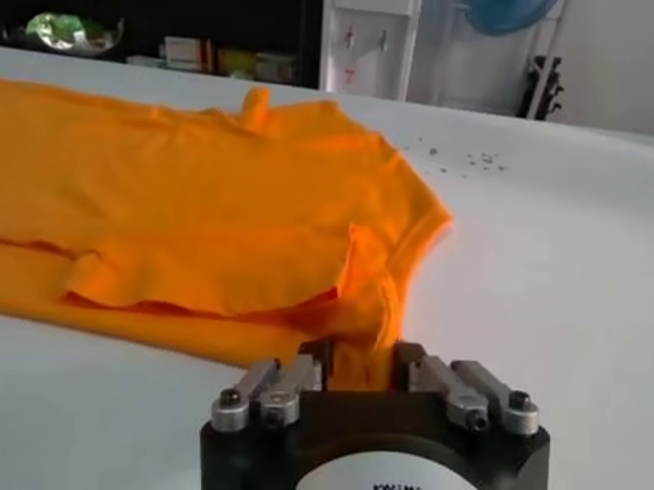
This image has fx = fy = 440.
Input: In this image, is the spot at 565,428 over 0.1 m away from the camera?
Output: Yes
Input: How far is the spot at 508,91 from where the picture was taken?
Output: Around 1.74 m.
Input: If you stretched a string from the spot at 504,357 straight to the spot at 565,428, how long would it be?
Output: Around 0.04 m, point to point.
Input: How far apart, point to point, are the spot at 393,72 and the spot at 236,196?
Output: My estimate is 1.26 m.
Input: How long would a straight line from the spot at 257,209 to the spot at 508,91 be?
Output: They're about 1.72 m apart.
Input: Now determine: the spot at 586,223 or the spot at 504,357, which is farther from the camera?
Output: The more distant is the spot at 586,223.
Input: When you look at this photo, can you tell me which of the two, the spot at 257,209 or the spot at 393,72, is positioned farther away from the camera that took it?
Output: The spot at 393,72 is the farther one.
